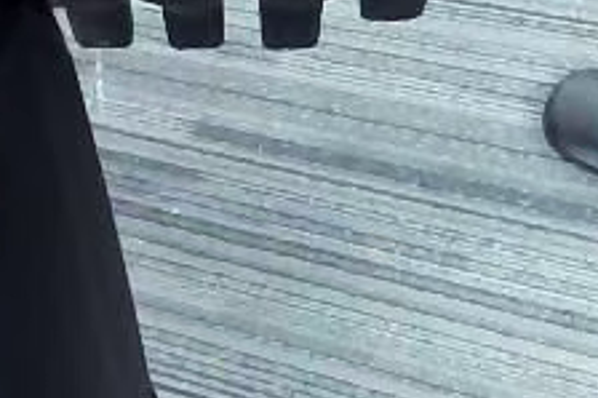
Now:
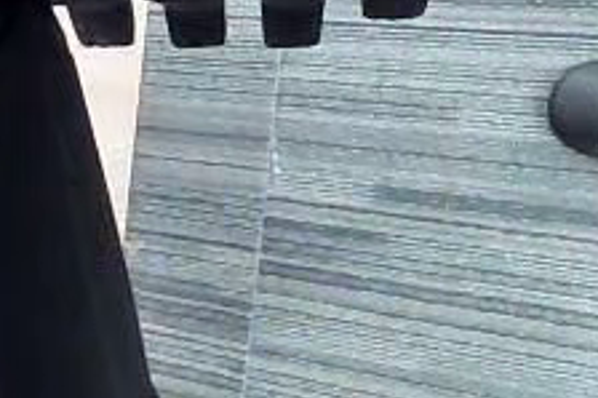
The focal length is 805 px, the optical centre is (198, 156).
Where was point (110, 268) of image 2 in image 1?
on the gripper
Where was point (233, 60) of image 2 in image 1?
out of view
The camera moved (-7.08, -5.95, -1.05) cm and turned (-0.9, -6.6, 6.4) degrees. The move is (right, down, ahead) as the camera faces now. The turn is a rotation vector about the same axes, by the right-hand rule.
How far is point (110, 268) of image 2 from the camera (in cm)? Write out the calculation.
Match in image 1: it moves with the camera, so can't triangulate
Estimated depth ≈ 7.3 cm
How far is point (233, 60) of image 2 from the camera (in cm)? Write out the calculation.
Match in image 1: out of view, so can't triangulate
Estimated depth ≈ 63.0 cm
